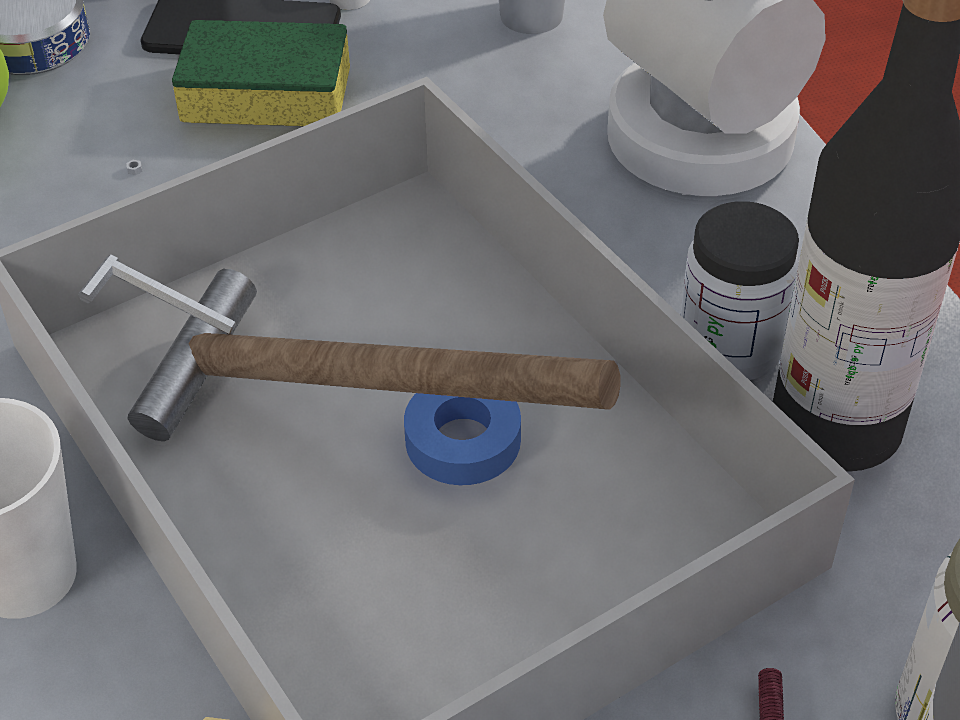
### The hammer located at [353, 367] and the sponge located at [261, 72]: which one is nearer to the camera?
The hammer

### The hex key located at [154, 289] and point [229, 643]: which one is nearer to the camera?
Point [229, 643]

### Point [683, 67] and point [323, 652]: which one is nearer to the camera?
Point [323, 652]

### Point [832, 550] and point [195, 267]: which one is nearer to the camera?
Point [832, 550]

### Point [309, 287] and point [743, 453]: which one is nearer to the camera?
Point [743, 453]

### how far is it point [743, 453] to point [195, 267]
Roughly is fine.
14 inches

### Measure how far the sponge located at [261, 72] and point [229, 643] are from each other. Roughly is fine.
19 inches

